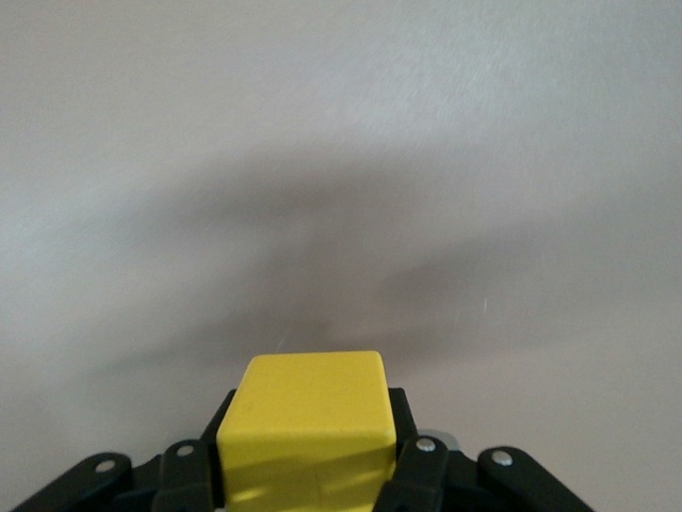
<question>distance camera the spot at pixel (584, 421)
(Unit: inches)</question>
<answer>About 9.4 inches from the camera.</answer>
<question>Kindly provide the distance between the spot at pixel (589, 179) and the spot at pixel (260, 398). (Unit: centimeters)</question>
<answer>That's roughly 18.5 centimeters.</answer>
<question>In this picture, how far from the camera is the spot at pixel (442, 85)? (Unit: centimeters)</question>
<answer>Somewhere near 19.5 centimeters.</answer>
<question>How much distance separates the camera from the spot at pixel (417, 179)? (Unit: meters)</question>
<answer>Its depth is about 0.207 meters.</answer>
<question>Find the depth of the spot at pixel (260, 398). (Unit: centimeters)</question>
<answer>About 13.6 centimeters.</answer>
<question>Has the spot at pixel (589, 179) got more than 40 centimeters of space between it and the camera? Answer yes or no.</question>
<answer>No.</answer>
